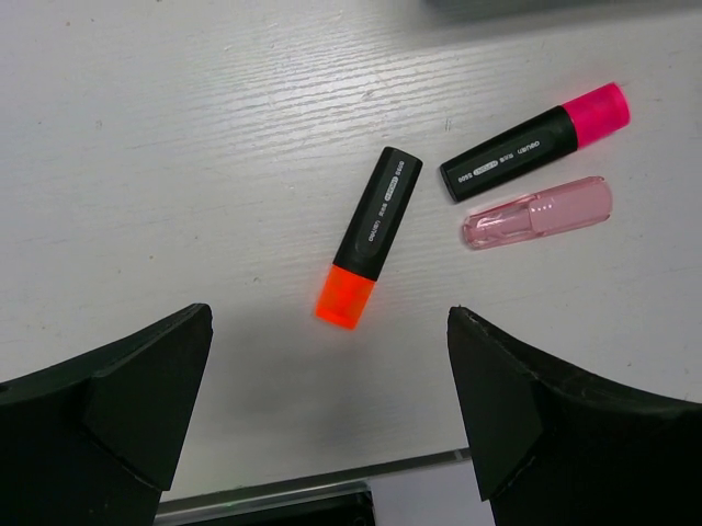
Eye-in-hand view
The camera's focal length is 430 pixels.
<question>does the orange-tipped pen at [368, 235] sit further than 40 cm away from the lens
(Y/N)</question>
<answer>N</answer>
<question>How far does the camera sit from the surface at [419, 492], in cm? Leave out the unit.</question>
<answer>28</answer>
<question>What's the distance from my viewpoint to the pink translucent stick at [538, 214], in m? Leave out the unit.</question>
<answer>0.24</answer>
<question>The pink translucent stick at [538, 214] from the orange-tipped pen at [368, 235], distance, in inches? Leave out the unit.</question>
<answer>4</answer>
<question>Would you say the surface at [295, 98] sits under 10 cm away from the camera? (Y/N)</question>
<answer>N</answer>
